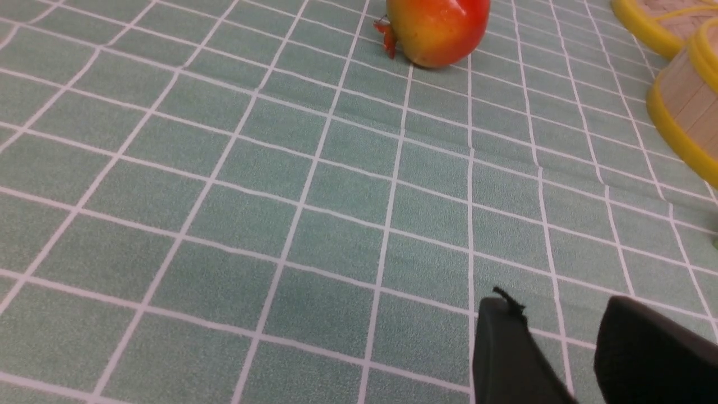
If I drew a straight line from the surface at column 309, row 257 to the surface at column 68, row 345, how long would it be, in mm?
103
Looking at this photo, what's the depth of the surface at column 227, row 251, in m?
0.233
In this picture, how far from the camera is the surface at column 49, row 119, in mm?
255
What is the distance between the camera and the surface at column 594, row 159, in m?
0.367
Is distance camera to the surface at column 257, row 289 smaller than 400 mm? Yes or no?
yes
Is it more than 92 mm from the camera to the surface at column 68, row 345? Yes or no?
yes
